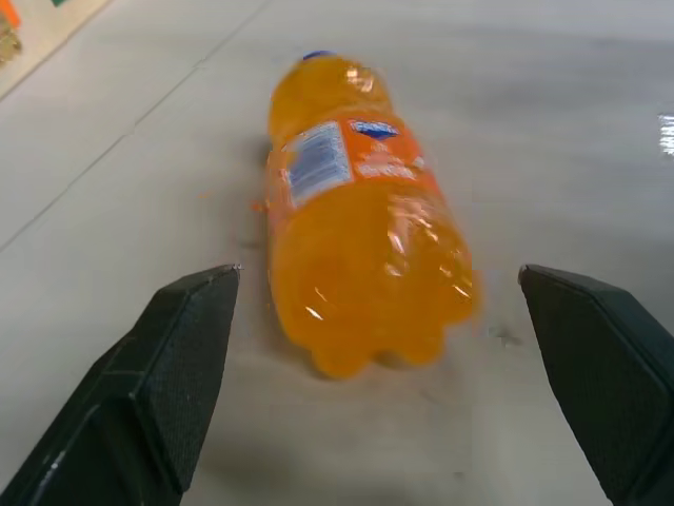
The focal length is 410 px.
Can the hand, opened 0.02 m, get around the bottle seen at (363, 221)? no
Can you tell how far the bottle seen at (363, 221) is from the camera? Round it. The depth of the bottle seen at (363, 221) is 0.11 m.
